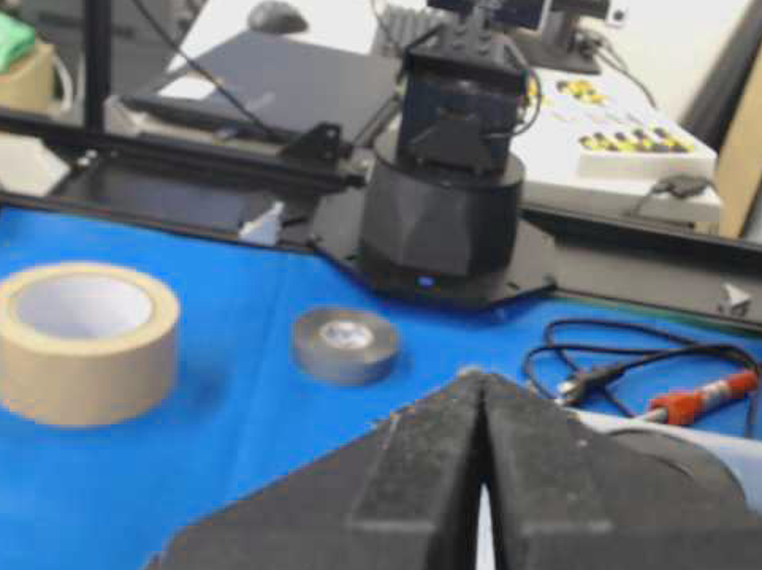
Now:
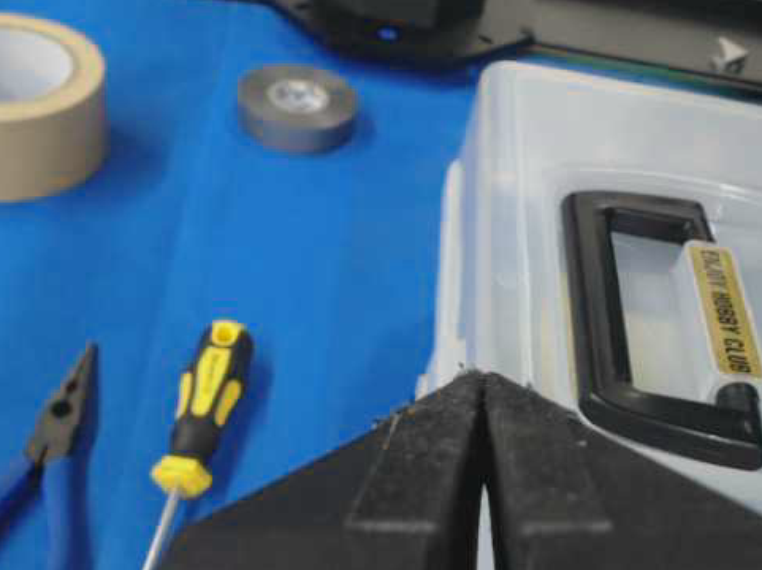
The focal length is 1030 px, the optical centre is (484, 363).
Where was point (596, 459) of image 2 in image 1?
on the gripper
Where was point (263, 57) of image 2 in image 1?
[314, 302]
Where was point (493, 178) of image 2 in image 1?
hidden
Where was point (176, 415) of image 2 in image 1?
out of view
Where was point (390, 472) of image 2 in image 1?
on the gripper
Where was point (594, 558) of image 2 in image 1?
on the gripper
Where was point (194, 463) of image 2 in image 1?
out of view
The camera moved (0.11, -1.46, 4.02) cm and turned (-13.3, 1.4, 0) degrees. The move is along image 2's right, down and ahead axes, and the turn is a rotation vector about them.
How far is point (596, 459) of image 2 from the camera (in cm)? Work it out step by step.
In image 1: it moves with the camera, so can't triangulate
Depth by eye ~ 11.7 cm
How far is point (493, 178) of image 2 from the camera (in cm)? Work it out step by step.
In image 1: hidden, so can't triangulate
Depth by eye ~ 36.4 cm
